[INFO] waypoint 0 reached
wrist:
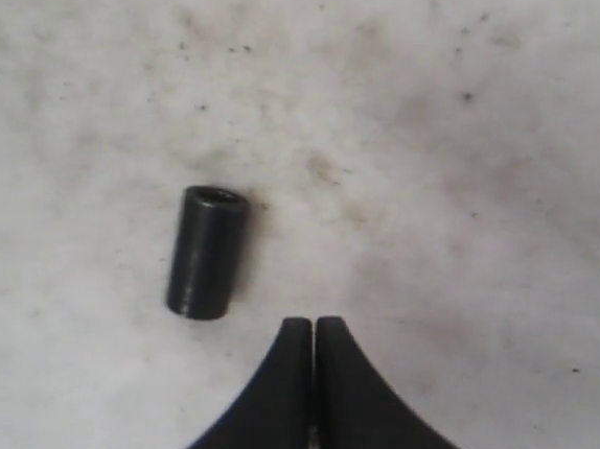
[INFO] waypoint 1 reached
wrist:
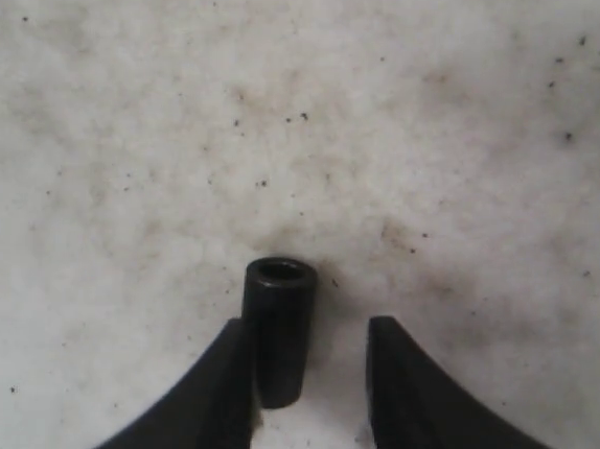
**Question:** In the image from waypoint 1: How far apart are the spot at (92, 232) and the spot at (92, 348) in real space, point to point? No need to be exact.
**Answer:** Approx. 37 millimetres.

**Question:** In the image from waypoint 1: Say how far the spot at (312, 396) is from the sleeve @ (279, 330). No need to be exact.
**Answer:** Approx. 36 millimetres.

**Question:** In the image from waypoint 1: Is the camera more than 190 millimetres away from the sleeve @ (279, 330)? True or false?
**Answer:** False.

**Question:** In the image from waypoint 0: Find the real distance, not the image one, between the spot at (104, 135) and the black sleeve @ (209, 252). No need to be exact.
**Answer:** Approx. 44 millimetres.

